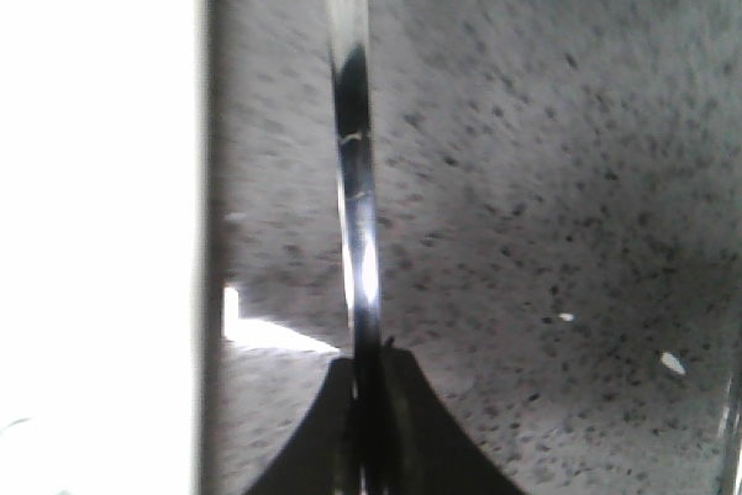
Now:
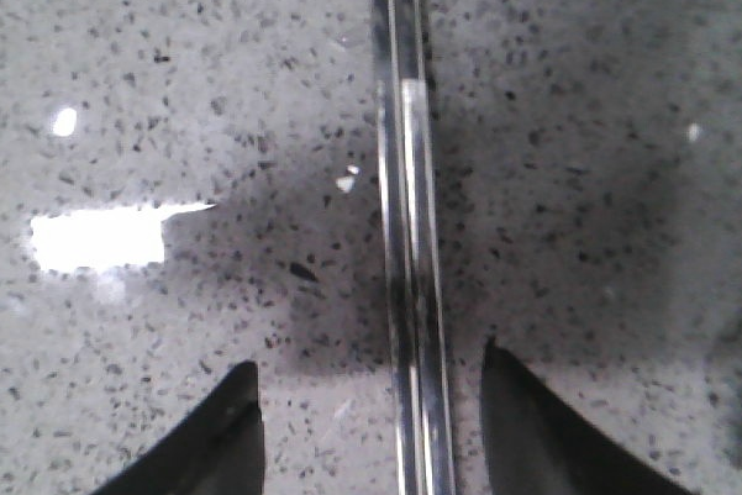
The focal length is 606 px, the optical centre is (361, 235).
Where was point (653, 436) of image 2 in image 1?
out of view
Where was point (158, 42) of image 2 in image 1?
[614, 165]
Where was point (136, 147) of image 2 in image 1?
[570, 238]
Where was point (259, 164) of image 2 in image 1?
[664, 270]
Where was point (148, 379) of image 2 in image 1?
[516, 429]
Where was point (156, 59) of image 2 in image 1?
[608, 177]
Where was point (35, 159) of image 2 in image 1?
[488, 233]
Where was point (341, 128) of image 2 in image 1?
[738, 255]
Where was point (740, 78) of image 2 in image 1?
out of view
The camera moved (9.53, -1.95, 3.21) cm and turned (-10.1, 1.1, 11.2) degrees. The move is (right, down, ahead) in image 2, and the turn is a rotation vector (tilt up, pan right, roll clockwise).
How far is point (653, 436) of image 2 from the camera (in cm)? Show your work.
Same point in image 1: out of view, so can't triangulate
Estimated depth ≈ 14.7 cm
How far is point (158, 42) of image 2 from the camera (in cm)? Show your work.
Same point in image 1: (614, 165)
Lens distortion: small
Corrected for the turn = (614, 165) rotated by (10.1, -1.1, -11.2) degrees = (582, 6)
Shift in x = 582 − 158 = 424 px
Pixels from centre = 582 − 361 = 221 px
Depth = (focal length × move right − pixels from centre × move ahead) ÷ shift = (606 × 9.53 − 221 × 3.21) ÷ 424 = (5775.18 − 709.41) ÷ 424 = 5065.77 ÷ 424 = 11.9 cm
